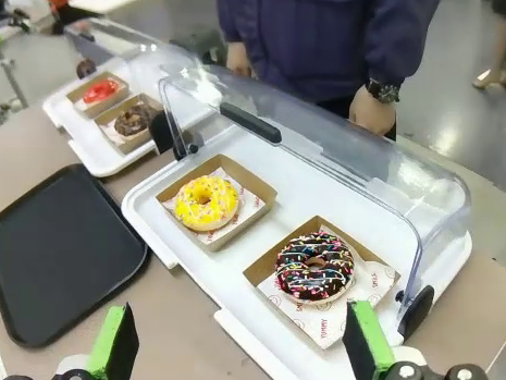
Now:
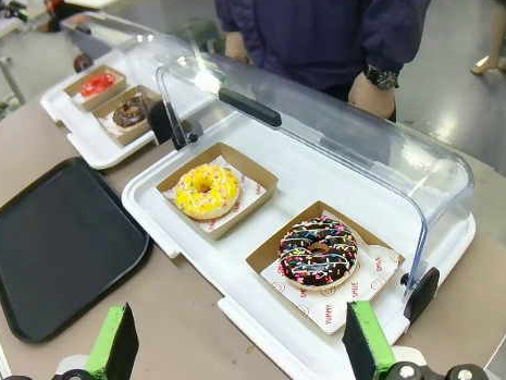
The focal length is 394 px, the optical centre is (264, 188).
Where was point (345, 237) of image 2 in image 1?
[342, 253]
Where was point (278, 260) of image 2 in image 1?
[274, 274]
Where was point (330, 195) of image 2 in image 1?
[328, 210]
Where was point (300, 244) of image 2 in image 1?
[297, 258]
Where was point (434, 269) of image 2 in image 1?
[429, 287]
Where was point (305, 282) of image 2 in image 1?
[301, 296]
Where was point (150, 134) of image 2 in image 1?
[151, 143]
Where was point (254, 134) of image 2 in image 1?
[254, 147]
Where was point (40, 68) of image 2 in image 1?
[43, 70]
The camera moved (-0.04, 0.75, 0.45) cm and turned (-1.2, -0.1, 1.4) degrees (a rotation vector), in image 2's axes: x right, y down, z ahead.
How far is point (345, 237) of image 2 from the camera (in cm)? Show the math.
Match in image 1: (342, 253)
Lens distortion: small
With the camera's turn undone = (342, 253) rotated by (1.2, 0.1, -1.4) degrees = (344, 243)
Disparity in y = 243 − 237 = 6 px, too small to triangulate
Estimated depth ≈ 44.9 cm
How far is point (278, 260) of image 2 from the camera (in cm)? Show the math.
Match in image 1: (274, 274)
Lens distortion: small
With the camera's turn undone = (274, 274) rotated by (1.2, 0.1, -1.4) degrees = (277, 265)
Disparity in y = 265 − 260 = 5 px, too small to triangulate
Estimated depth ≈ 46.7 cm
